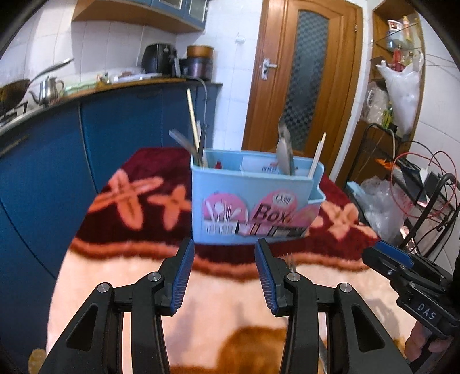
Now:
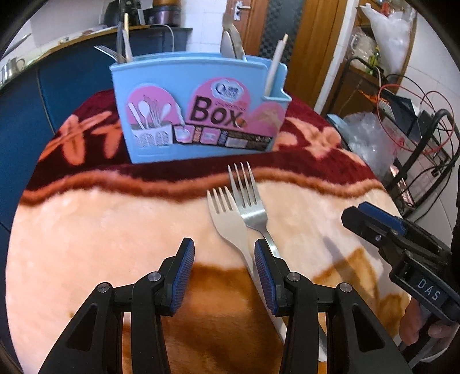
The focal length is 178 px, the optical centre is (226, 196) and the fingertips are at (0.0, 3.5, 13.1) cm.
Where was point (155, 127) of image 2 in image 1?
[224, 221]
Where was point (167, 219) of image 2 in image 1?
[232, 294]
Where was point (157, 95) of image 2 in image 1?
[233, 201]
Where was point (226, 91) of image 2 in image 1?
[282, 200]
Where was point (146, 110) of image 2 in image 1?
[220, 209]
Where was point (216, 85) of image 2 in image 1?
[276, 196]
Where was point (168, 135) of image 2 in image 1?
[233, 228]
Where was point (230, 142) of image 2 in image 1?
[277, 233]
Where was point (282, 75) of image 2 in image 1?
[319, 175]
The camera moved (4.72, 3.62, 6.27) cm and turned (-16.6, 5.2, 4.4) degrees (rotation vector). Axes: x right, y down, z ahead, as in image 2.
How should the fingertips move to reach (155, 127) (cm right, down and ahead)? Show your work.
Same point in image 1: (224, 221)
Lens distortion: too large to triangulate
Depth ≈ 15.6 cm
Right of the camera ≈ -7.0 cm
Down from the camera ≈ -6.8 cm
From the fingertips = (right, down, depth) − fingertips = (-7.0, -6.8, 15.6) − (0.0, 3.5, 13.1) = (-7.0, -10.3, 2.5) cm
Between the fingers? no
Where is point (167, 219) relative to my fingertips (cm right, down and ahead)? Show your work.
Same point in image 1: (232, 294)
Lens distortion: too large to triangulate
Depth ≈ 14.5 cm
Right of the camera ≈ -5.0 cm
Down from the camera ≈ 1.9 cm
From the fingertips = (right, down, depth) − fingertips = (-5.0, 1.9, 14.5) − (0.0, 3.5, 13.1) = (-5.0, -1.6, 1.4) cm
Between the fingers? no
